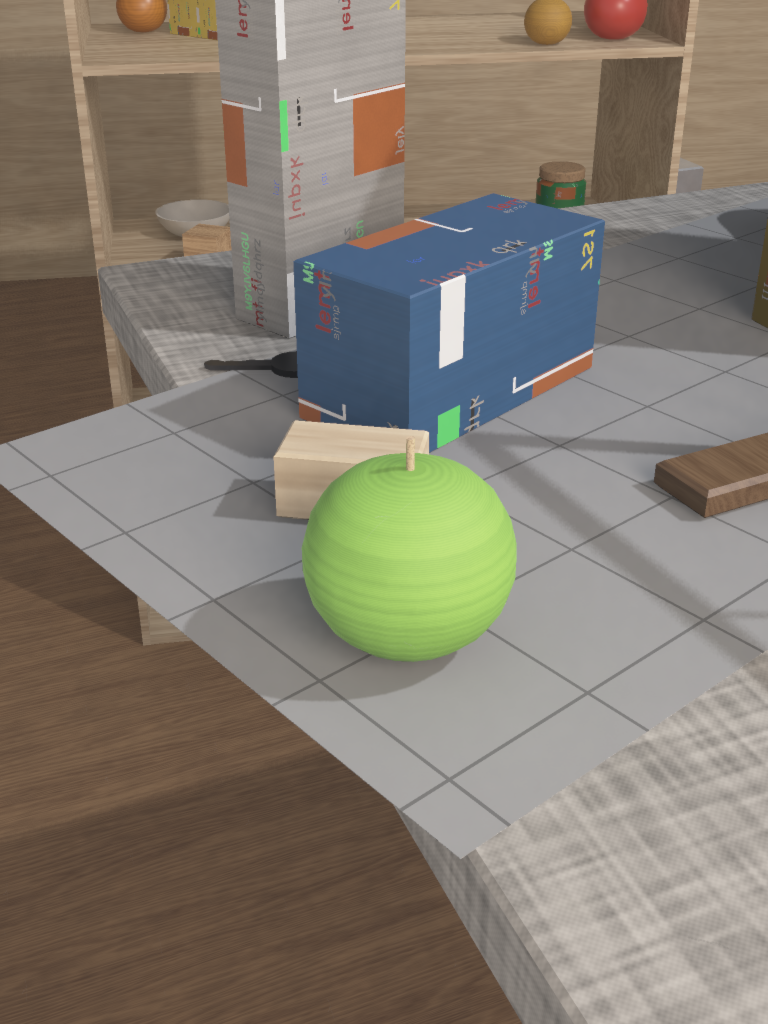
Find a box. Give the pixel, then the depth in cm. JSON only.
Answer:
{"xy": [447, 317], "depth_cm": 47.6}

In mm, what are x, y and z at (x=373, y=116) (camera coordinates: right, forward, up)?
(-5, 594, 192)

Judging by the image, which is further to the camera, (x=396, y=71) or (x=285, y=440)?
(x=396, y=71)

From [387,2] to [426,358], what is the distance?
206mm

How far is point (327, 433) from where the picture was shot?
17.88 inches

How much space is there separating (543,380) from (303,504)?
149 millimetres

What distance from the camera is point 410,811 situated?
32.4cm

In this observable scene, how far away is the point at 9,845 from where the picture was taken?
154.8 centimetres

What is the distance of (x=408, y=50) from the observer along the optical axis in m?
1.565

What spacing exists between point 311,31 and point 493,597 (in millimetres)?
312

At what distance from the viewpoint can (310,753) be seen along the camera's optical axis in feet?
5.566

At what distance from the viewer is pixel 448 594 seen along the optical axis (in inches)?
13.63

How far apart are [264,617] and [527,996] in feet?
0.502

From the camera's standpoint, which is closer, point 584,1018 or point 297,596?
point 584,1018

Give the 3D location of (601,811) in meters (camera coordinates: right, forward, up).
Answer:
(0.058, 0.324, -0.079)

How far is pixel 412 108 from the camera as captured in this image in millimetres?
3291

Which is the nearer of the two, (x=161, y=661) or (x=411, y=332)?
(x=411, y=332)

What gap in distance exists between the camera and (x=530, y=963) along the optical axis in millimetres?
287
